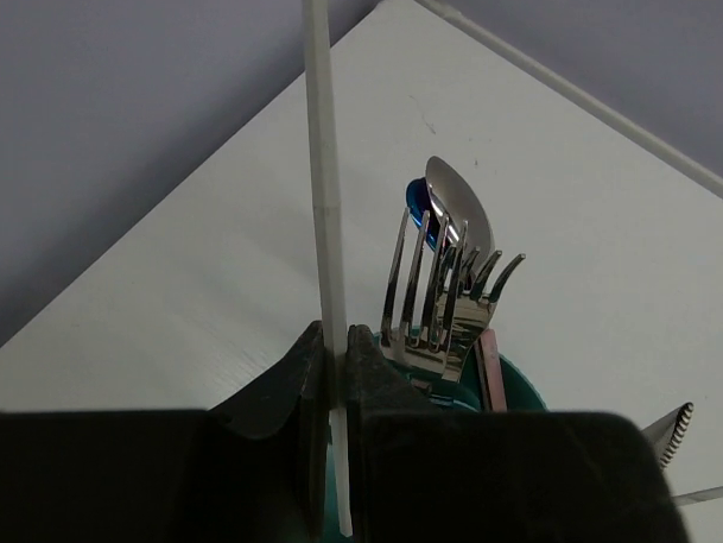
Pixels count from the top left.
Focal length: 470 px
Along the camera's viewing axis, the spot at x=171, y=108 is 35.8cm out.
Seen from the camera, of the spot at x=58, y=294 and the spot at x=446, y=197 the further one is the spot at x=58, y=294.
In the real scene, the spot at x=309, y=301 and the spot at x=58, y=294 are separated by 18.7cm, point to point.
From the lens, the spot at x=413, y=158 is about 41.8cm away.
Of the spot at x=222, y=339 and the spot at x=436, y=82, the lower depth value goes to the spot at x=222, y=339.
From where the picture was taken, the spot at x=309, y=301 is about 35.1cm away.
